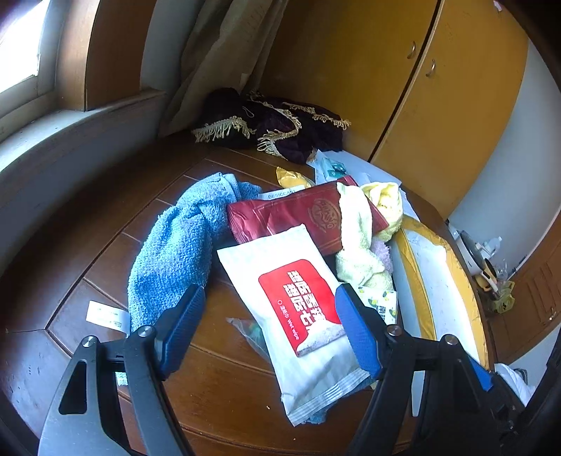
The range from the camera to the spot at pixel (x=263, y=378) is 13.4 centimeters.
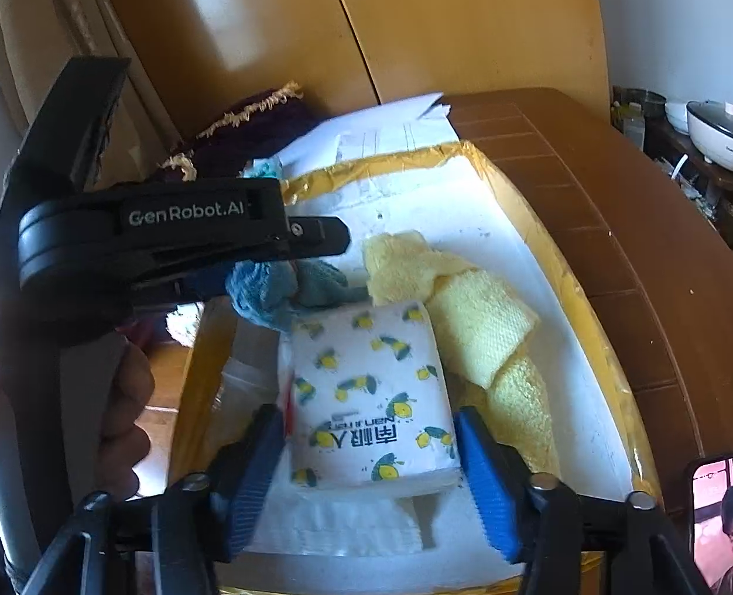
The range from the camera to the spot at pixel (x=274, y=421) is 10.2 centimeters.
